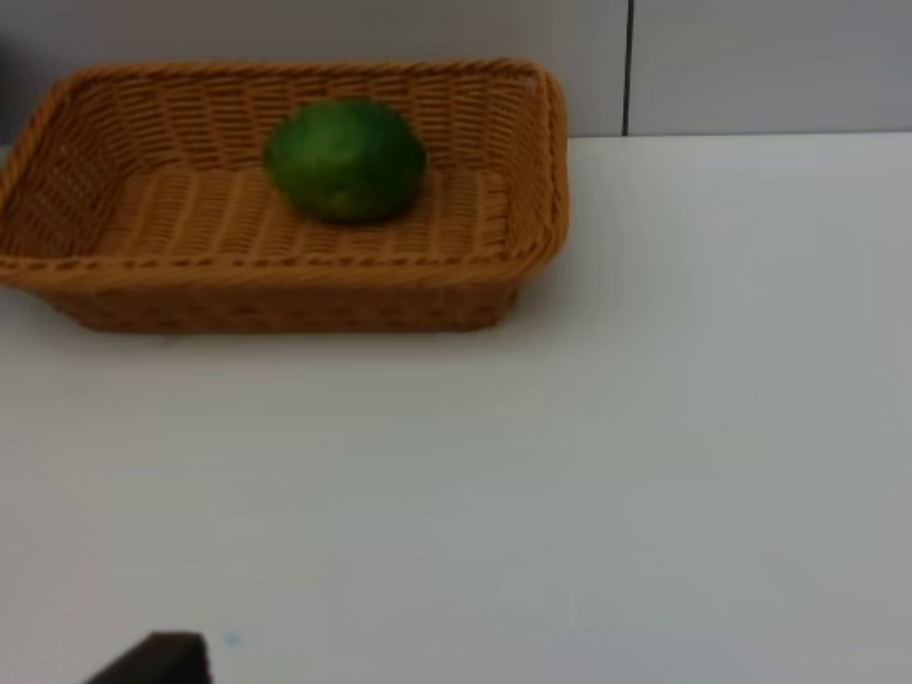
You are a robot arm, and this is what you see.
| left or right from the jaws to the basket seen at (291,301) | left |
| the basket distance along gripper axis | 410 millimeters |
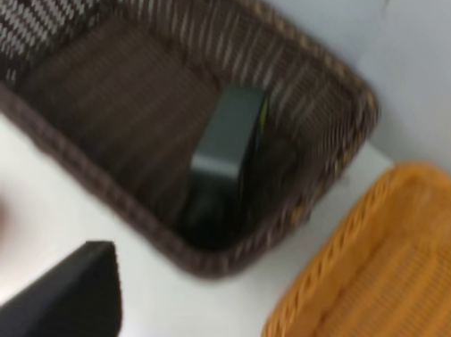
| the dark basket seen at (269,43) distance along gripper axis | 344 millimeters |
